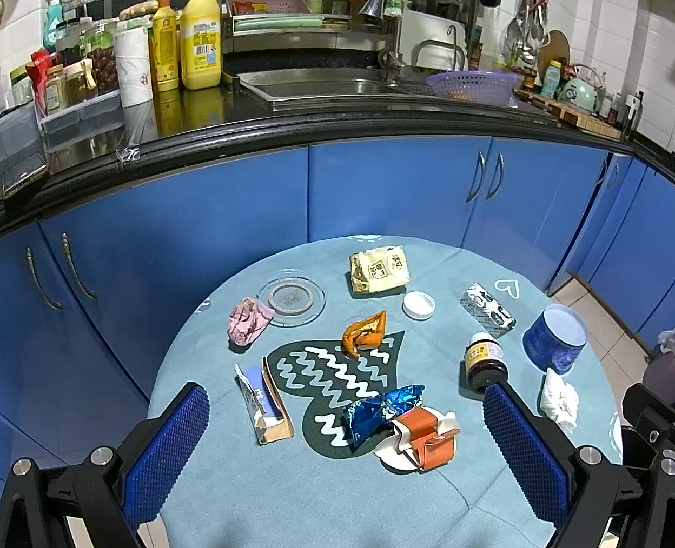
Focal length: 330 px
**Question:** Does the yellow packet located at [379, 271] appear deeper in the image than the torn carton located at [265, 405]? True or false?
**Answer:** true

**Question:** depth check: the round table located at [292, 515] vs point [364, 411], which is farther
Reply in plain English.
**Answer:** From the camera's viewpoint, the farther of the round table located at [292, 515] and point [364, 411] is point [364, 411].

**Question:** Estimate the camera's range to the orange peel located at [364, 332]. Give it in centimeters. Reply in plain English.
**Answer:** Measured from the camera, the orange peel located at [364, 332] is 36.8 centimeters away.

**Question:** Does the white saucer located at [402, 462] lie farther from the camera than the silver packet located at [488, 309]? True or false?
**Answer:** false

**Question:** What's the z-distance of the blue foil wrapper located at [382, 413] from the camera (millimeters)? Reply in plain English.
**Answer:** The range from the camera to the blue foil wrapper located at [382, 413] is 271 millimeters.

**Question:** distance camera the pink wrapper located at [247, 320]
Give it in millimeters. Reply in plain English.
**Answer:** The camera is separated from the pink wrapper located at [247, 320] by 352 millimeters.

